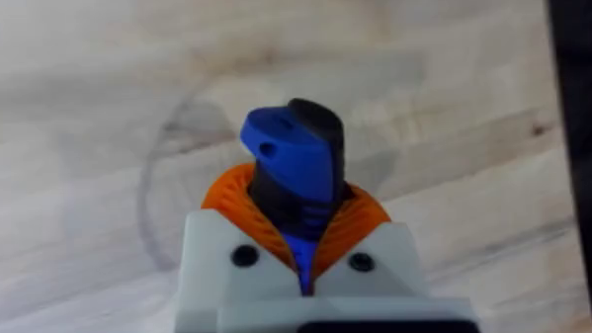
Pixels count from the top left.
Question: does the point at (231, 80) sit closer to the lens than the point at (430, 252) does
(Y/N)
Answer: Y.

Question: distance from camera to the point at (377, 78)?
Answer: Around 32.7 cm.

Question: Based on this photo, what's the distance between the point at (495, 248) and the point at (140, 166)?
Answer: Around 35.1 cm.

